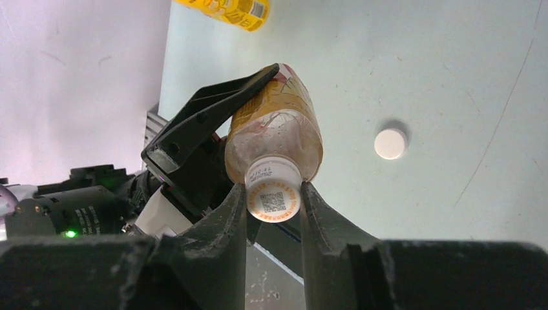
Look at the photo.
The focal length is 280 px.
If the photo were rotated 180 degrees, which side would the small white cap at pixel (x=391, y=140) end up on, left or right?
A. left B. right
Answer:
A
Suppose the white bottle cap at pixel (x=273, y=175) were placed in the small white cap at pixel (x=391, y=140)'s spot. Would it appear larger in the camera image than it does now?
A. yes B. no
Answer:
B
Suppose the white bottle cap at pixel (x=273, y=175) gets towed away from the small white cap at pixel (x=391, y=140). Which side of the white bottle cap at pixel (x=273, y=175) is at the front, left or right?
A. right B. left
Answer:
B
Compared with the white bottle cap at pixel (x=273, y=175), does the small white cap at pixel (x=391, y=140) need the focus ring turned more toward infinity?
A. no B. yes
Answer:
B
